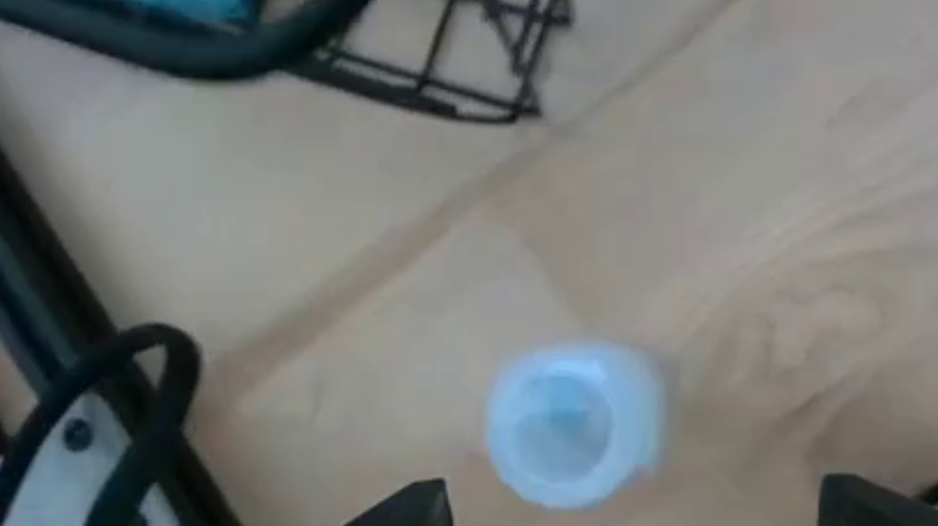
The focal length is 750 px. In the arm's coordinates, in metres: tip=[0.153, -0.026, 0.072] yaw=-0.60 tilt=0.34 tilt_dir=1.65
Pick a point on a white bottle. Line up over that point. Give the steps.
White bottle: at (573, 428)
Spot straight below the gripper: (681, 413)
Gap right in the image ~ -0.018 m
Gap up in the image ~ 0.003 m
Image right, in the arm's axes = (cos(yaw), sin(yaw)) = (cos(-0.60), sin(-0.60)) = (0.825, -0.565)
Image up, in the arm's axes = (-sin(yaw), cos(yaw)) = (0.565, 0.825)
Move = gap right * image right + gap up * image up = -0.018 * (0.825, -0.565) + 0.003 * (0.565, 0.825) = (-0.013, 0.013) m
New position = tip + move = (0.153, -0.026) + (-0.013, 0.013) = (0.140, -0.013) m
Distance to move = sqrt((-0.013)**2 + 0.013**2) = 0.018 m
Lined up before the move (within 0.02 m)? 0.018 < 0.02, so yes
